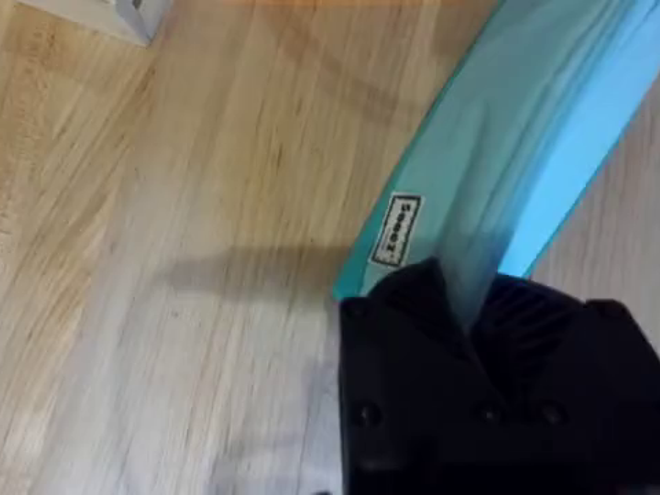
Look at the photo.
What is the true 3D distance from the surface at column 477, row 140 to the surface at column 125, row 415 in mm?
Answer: 224
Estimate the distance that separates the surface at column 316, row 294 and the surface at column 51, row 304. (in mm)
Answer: 146
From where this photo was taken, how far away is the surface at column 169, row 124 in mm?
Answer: 283
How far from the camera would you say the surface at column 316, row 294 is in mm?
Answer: 269
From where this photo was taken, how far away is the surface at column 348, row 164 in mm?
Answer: 276
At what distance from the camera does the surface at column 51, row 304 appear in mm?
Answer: 274
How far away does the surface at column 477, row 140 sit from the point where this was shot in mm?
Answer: 194
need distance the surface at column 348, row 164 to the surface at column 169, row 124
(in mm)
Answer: 103
